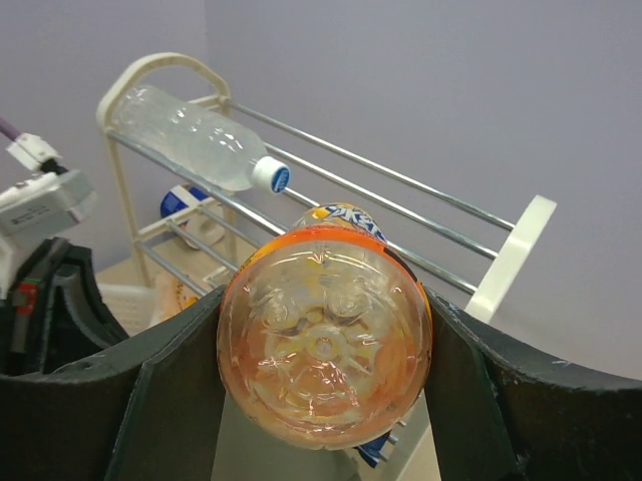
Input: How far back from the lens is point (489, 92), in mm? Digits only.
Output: 450
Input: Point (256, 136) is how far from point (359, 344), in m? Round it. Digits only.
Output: 0.31
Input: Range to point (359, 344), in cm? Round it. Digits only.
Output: 11
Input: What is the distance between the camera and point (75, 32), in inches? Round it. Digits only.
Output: 22
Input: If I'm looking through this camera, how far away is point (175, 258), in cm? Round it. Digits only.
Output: 81
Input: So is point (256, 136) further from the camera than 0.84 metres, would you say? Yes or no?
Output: No.
